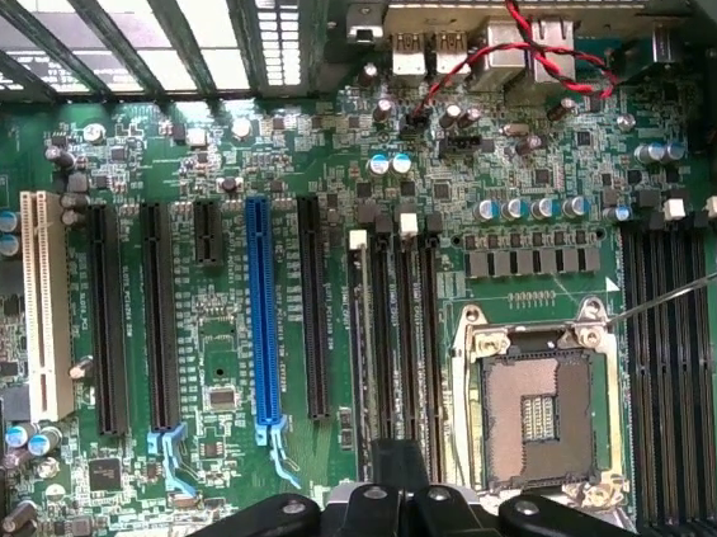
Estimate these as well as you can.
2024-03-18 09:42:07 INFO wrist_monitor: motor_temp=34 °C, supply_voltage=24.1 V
Operator: depth of pixel <387, 126>
[meters] Number only.
Robot: 0.214
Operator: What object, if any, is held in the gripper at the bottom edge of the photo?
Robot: Nothing clearly visible
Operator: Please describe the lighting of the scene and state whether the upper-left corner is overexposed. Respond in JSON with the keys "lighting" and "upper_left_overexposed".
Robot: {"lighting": "bright", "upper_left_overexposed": true}
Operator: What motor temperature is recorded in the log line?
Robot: 34 °C
Operator: Give me the depth of the open socket seen at <538, 408>. [meters] Number only.
Robot: 0.219
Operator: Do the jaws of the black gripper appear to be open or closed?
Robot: Closed
